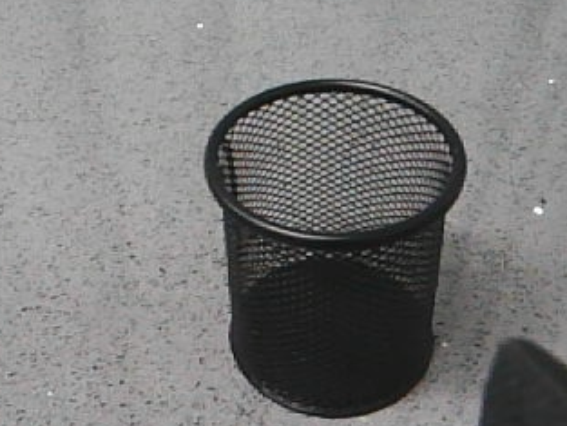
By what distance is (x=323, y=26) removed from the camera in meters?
0.555

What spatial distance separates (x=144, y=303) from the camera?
15.15 inches

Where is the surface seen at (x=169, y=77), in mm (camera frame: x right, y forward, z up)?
(-67, 517, 80)

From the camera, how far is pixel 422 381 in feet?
1.160

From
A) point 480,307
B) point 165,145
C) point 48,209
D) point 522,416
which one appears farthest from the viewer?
point 165,145

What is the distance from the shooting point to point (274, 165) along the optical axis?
0.351 meters

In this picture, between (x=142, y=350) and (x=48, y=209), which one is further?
(x=48, y=209)

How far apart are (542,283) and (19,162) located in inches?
10.45

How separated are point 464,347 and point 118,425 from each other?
0.141 m

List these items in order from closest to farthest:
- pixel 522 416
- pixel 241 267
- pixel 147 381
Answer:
pixel 522 416 < pixel 241 267 < pixel 147 381

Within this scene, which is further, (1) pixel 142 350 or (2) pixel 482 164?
(2) pixel 482 164

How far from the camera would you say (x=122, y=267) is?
0.401 m

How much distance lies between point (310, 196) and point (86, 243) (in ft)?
0.376

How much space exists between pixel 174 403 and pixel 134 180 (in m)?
0.139

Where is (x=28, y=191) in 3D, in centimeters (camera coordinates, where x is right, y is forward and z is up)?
(-12.9, 44.2, 1.1)

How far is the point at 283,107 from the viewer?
1.111 feet

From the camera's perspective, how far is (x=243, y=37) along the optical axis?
54.8 centimetres

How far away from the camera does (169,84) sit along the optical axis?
0.511 metres

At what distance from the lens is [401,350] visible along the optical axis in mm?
332

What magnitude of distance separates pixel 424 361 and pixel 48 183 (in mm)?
210

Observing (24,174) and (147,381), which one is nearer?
(147,381)

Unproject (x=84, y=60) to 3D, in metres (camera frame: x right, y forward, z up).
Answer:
(-0.122, 0.532, 0.093)

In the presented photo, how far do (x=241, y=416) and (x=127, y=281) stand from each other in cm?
8.8
